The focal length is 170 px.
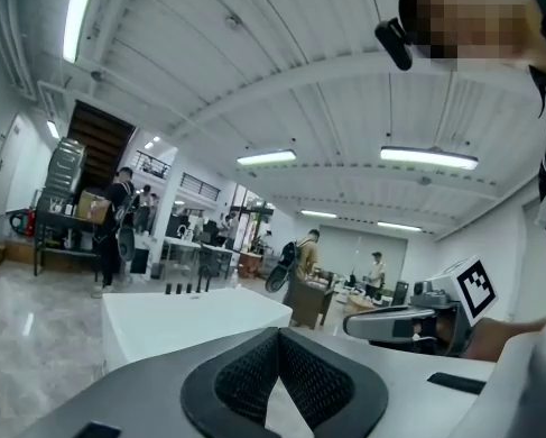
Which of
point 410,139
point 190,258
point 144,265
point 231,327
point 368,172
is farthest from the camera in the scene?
point 190,258

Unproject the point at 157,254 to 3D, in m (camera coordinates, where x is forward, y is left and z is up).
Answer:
(2.925, 2.287, -0.639)

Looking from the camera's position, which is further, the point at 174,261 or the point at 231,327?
the point at 174,261

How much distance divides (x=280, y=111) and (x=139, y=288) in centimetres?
342.1

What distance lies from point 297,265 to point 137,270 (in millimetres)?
2689

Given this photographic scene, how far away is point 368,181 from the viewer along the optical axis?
3.320 m

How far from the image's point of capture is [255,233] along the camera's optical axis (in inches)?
203.75

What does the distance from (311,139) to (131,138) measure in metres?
3.711

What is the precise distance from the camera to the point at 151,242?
2593 millimetres

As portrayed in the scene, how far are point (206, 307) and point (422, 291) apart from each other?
1.375 metres

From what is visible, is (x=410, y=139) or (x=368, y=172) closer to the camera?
(x=410, y=139)

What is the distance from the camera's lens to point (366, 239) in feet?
14.158

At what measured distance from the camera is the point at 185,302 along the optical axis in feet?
3.700

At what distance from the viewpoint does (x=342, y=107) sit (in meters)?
1.862

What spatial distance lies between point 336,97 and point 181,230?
12.508 feet

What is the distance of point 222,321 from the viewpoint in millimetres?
1013

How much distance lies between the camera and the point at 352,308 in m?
3.351

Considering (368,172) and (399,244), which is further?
(399,244)

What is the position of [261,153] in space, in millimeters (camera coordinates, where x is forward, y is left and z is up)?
(2936, 196, 1158)

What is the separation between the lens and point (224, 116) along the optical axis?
2583 millimetres

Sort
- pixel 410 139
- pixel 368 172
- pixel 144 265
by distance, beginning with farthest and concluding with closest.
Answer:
pixel 368 172 → pixel 144 265 → pixel 410 139

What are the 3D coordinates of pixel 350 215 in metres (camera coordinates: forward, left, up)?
(4.565, -2.179, 0.148)

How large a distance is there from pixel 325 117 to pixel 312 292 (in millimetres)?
2407
